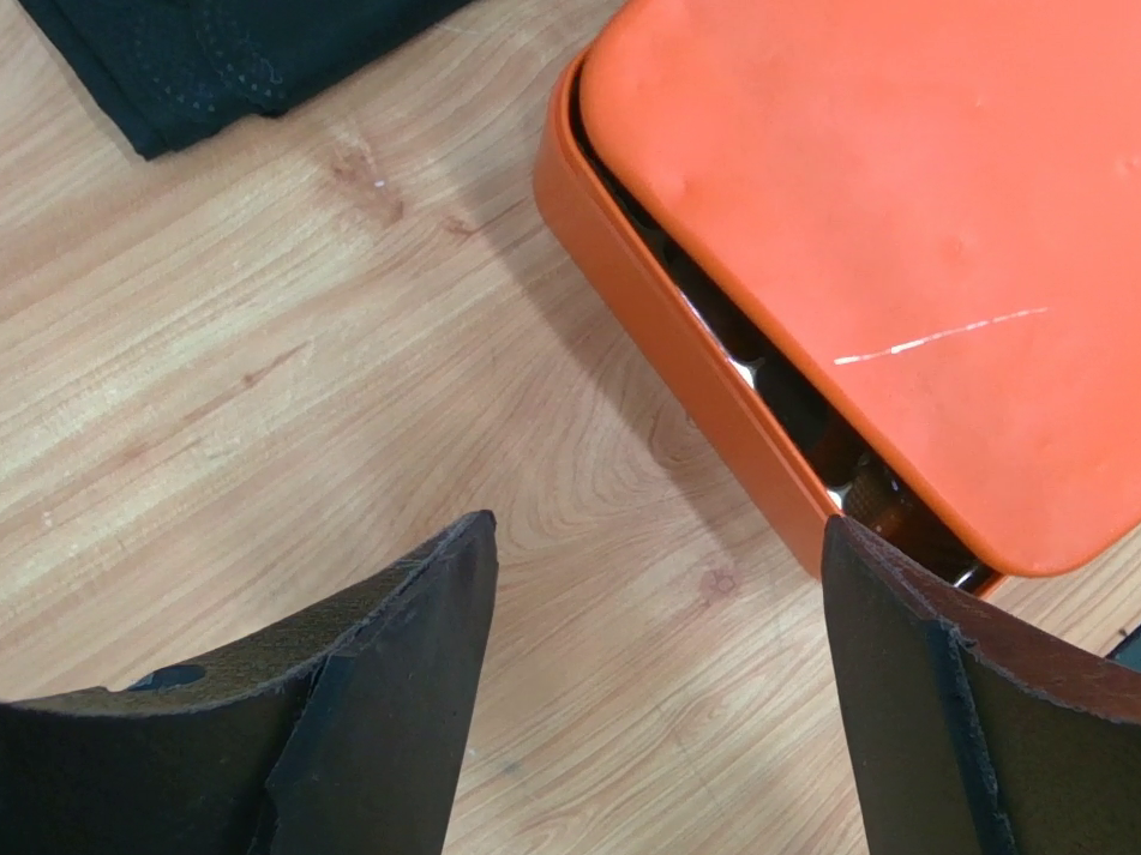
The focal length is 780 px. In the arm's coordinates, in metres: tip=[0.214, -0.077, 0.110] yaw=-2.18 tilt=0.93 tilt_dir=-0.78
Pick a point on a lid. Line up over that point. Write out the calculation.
Lid: at (1039, 233)
Going straight down, the gripper lands at: (590, 510)
Gap right in the picture ≈ 0.106 m
Gap up in the picture ≈ 0.074 m
Picture right, in the arm's axes = (cos(yaw), sin(yaw)) = (cos(-2.18), sin(-2.18)) = (-0.572, -0.820)
Picture up, in the arm's axes = (-sin(yaw), cos(yaw)) = (0.820, -0.572)
Move = gap right × picture right + gap up × picture up = 0.106 × (-0.572, -0.820) + 0.074 × (0.820, -0.572) = (0.000, -0.129) m
New position = tip + move = (0.214, -0.077) + (0.000, -0.129) = (0.214, -0.206) m
Distance to move = √(0.000² + (-0.129)²) = 0.129 m
Lined up before the move (within 0.02 m)? 0.129 ≥ 0.02, so no
